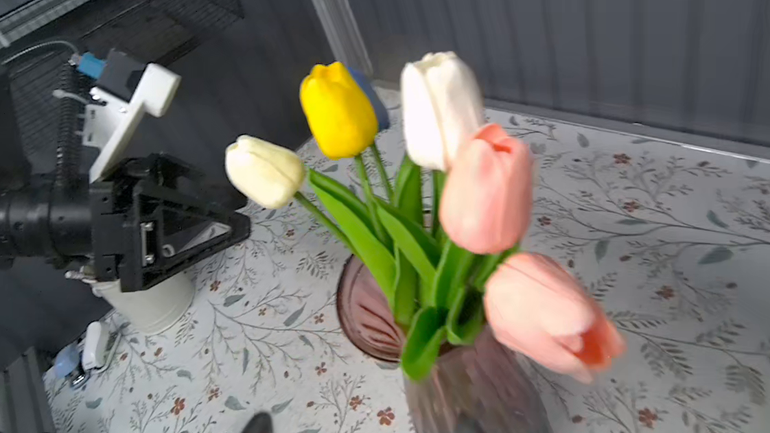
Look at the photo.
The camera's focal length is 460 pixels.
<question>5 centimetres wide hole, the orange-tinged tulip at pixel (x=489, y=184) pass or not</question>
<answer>yes</answer>
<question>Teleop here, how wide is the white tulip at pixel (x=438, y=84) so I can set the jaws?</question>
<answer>about 3.5 centimetres</answer>
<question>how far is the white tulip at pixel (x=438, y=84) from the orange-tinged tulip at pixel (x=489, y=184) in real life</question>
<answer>about 4.4 centimetres</answer>
